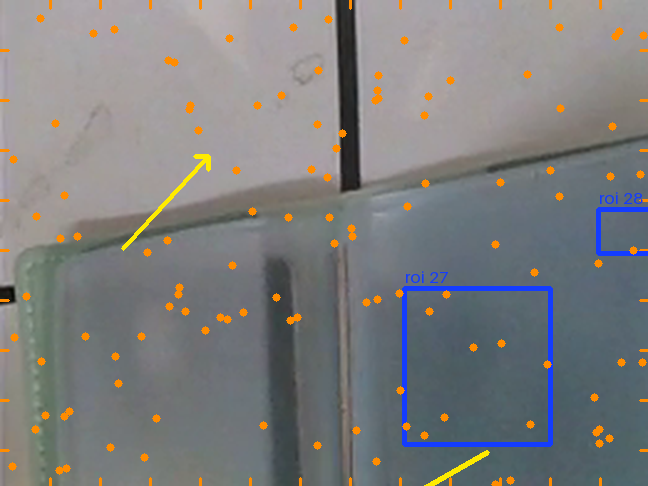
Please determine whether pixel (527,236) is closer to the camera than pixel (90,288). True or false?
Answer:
true
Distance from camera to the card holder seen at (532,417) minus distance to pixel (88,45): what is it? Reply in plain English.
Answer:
Close to -81 mm.
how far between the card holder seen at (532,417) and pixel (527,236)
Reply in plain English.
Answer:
That's roughly 22 mm.
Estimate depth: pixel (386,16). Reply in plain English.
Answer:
Roughly 152 mm.
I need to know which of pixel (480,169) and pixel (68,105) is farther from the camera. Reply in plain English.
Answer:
Pixel (68,105), by depth.
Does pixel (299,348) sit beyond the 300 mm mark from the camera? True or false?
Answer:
false
